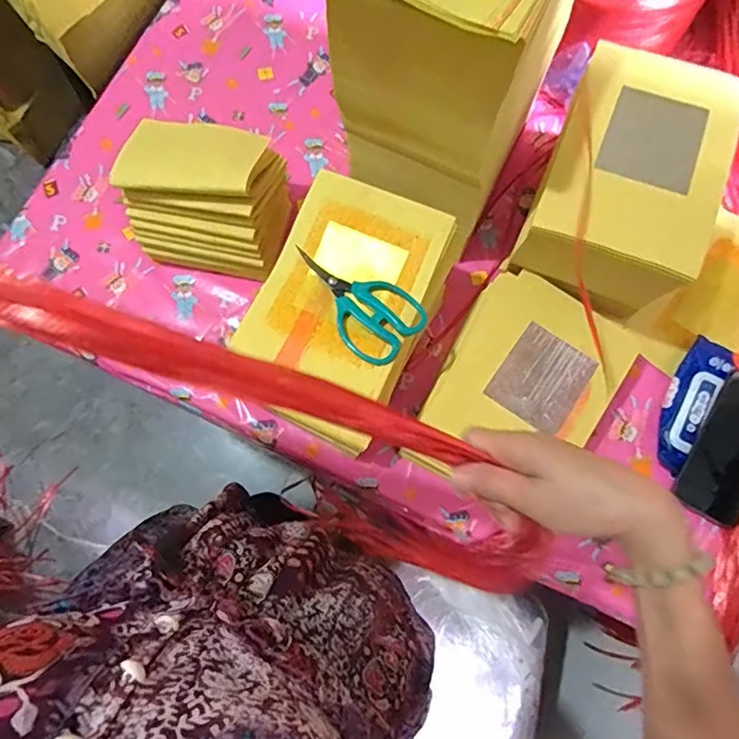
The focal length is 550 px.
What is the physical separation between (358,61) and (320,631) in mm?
477

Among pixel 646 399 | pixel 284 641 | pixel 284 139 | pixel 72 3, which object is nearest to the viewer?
pixel 284 641

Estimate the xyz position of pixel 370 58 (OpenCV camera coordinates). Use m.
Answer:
(0.001, -0.266, 0.469)

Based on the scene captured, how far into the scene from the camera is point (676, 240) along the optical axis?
51.5 cm

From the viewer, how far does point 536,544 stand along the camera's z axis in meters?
0.608

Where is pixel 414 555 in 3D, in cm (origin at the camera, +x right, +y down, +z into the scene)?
(5.2, 21.7, 64.4)

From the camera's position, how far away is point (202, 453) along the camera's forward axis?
1.379m

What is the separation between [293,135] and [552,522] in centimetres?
62.2

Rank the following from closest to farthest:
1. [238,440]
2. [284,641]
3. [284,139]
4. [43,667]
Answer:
[43,667]
[284,641]
[284,139]
[238,440]

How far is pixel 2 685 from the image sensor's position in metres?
0.219

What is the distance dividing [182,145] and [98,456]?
3.320ft

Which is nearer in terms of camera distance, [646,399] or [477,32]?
[477,32]

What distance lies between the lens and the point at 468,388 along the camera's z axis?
0.616 metres

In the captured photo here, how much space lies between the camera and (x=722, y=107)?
54.6cm

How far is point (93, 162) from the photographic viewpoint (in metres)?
0.738

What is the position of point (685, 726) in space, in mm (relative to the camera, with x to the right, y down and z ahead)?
(172, 195, 301)

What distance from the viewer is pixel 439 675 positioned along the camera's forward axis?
78.6 centimetres

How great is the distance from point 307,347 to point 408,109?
245 mm

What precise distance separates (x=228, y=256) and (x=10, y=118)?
1.195 m

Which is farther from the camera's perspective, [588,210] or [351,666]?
[588,210]

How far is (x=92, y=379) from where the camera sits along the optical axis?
1.397m

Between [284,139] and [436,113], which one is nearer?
[436,113]

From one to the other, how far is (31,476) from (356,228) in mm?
1209
